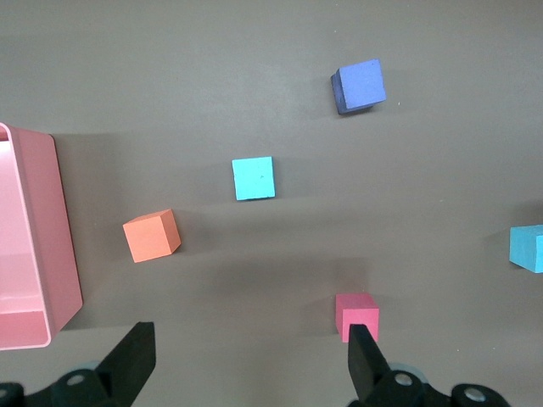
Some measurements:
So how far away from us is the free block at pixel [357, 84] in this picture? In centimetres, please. about 46.3 centimetres
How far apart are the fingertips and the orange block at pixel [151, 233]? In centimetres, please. about 37.5 centimetres
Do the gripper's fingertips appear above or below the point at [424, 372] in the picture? above
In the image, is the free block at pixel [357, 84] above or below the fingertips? above
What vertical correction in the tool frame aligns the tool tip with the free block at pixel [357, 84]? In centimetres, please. 20.9 centimetres up
